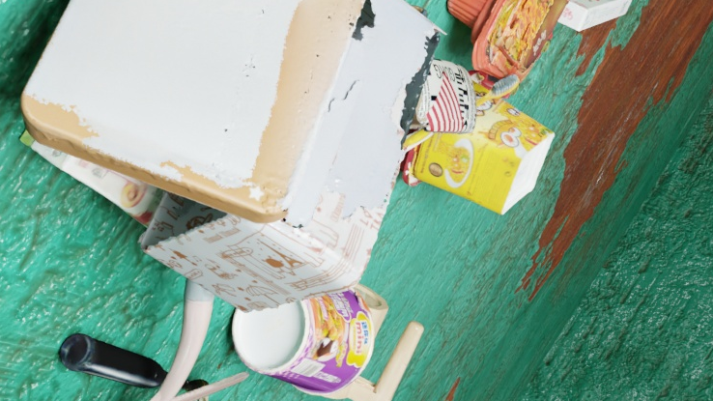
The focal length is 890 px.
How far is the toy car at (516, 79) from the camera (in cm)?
98.0
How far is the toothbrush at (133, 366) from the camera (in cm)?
70.3
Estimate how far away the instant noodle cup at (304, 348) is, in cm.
81.4
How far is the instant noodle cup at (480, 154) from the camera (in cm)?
91.3
